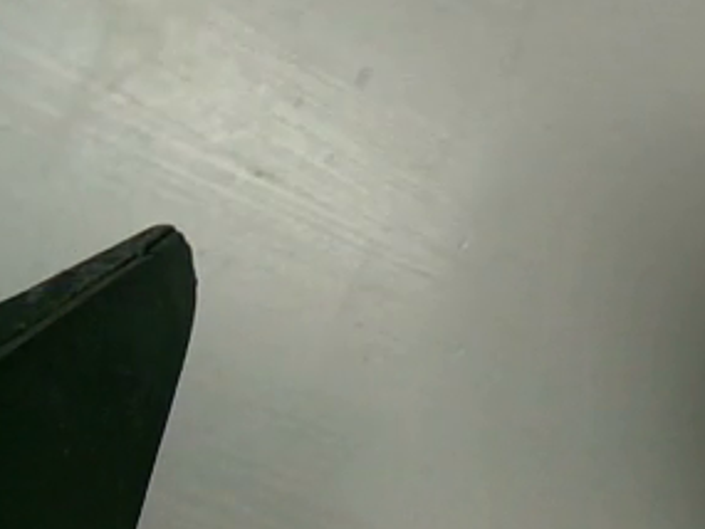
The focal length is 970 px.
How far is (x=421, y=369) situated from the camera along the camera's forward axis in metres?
0.360

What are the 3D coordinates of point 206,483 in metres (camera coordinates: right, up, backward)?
(-0.046, -0.070, -0.338)

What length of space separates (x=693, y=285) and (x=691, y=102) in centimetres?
7.8

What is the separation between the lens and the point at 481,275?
1.200 feet

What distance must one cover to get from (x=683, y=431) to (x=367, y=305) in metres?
0.148

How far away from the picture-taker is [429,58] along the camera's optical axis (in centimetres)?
35.7

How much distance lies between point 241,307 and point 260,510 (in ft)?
0.223

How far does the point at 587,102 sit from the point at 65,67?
7.64 inches

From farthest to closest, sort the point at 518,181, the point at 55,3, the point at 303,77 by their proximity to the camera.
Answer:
the point at 518,181, the point at 303,77, the point at 55,3

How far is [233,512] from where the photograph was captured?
34.1 cm

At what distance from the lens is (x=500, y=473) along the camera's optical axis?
37.1 centimetres

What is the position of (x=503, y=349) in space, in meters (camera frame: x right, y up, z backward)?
(0.058, -0.032, -0.370)

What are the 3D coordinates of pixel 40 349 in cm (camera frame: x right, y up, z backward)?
(-3.2, -0.8, -10.9)

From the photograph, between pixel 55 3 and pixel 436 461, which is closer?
pixel 55 3

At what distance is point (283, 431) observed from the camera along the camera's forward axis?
34.5cm

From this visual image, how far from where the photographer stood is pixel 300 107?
0.343 metres

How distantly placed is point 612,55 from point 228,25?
0.155 metres

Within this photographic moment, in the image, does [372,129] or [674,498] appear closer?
[372,129]

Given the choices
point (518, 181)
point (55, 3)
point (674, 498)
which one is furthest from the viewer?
point (674, 498)

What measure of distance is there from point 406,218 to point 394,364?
52 millimetres

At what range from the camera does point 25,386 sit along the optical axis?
10.6 centimetres

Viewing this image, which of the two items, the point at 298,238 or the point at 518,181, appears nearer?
the point at 298,238

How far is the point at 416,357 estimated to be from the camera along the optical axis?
1.177ft
